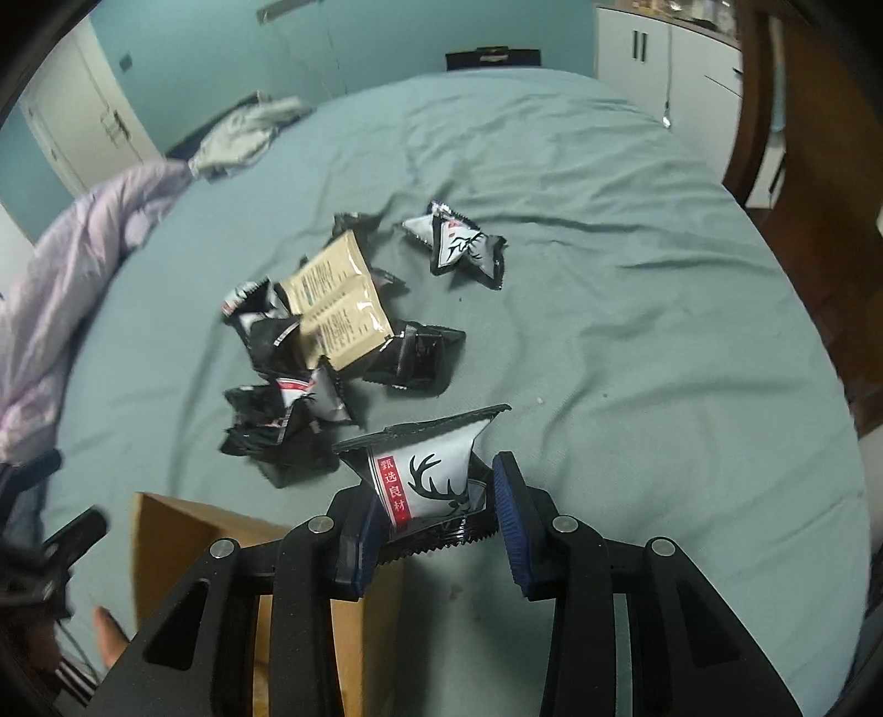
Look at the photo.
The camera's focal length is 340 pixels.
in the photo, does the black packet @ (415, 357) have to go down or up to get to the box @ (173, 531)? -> Down.
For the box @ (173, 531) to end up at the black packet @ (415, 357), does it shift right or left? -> Right.
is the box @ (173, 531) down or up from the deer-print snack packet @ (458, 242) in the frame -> Down.
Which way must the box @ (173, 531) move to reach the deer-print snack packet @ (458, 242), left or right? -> Right.
